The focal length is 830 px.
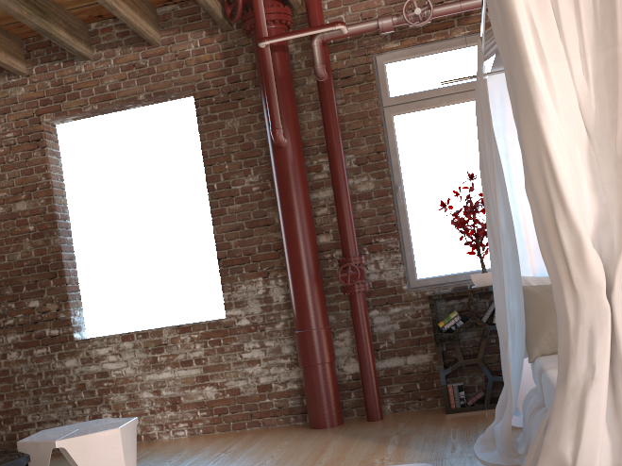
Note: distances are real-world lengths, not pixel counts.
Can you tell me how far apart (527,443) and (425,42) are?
3.31 meters

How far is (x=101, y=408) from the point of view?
6.60m

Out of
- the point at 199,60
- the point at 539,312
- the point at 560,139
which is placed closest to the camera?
the point at 560,139

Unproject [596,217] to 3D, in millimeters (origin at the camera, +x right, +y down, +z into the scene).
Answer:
(896, -48, 2630)

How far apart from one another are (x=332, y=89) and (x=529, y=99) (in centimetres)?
359

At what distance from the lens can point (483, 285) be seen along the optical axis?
229 inches

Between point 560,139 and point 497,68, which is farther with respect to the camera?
point 497,68

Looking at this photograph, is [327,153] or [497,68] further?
[327,153]

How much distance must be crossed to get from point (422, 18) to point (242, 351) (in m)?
2.77

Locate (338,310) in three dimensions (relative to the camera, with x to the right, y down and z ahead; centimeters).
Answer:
(21, 59, 626)

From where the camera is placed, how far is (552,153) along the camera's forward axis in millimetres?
2560

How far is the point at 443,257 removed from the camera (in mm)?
6221

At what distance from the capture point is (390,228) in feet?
20.4

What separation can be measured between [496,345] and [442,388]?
0.56 m

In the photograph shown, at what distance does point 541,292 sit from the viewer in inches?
179

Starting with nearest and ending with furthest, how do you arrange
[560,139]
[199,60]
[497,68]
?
[560,139]
[497,68]
[199,60]

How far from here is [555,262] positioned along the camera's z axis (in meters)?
2.64

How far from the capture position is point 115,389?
6.58 meters

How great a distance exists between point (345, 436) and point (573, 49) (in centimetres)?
353

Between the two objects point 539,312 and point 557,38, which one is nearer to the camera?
point 557,38

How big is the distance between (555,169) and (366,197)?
3.71m

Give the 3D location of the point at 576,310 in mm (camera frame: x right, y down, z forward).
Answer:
(826, 243, 2595)

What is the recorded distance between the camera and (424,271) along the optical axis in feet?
20.5
